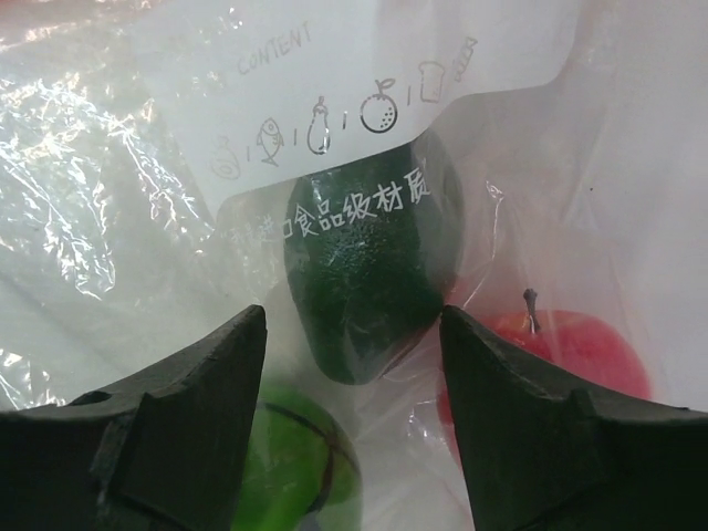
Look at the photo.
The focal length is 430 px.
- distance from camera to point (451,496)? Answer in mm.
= 237
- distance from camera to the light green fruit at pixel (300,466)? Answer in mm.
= 147
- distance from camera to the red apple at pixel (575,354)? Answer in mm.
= 158
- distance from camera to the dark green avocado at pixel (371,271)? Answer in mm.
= 123
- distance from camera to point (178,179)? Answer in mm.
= 162
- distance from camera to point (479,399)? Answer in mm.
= 105
